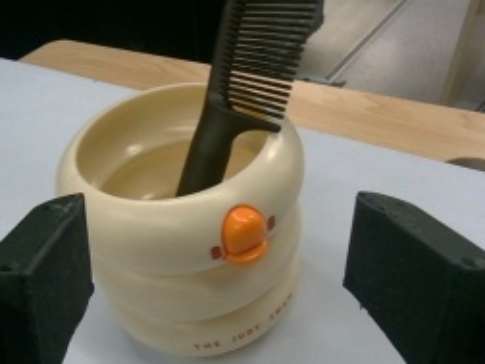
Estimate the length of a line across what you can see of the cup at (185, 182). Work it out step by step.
Physical span: about 12.6 cm
Edges: (144, 91), (255, 338)
Span in pixels = sqrt((255 - 144)^2 + (338 - 91)^2) = 271 px
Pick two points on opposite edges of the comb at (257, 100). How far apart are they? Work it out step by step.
Physical span: about 3.3 cm
Edges: (208, 86), (284, 108)
Span in pixels = sqrt((284 - 208)^2 + (108 - 86)^2) = 79 px
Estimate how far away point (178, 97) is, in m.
0.199
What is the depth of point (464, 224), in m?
0.238
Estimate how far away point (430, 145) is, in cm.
31.9
